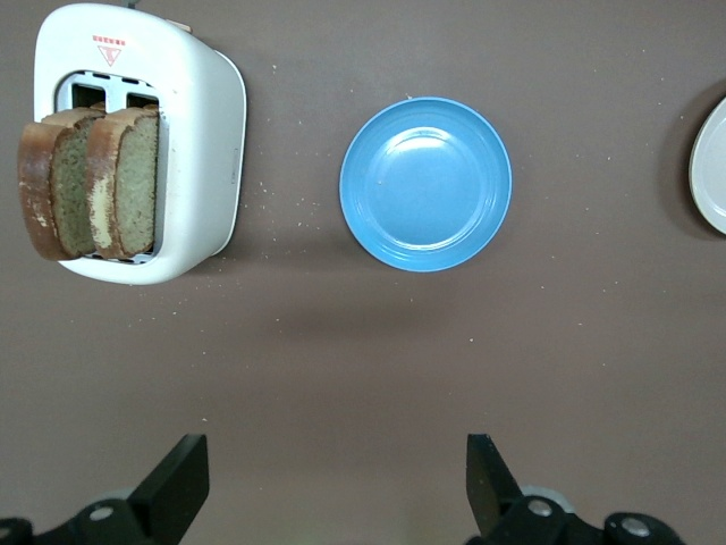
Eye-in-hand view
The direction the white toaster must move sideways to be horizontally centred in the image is right.
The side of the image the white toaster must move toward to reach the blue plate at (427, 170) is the right.
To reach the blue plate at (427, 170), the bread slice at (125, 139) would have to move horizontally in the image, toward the right.
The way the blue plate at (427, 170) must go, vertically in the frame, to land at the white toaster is up.
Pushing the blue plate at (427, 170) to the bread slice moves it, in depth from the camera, closer
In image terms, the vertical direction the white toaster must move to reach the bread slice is down.
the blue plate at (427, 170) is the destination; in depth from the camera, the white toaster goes farther
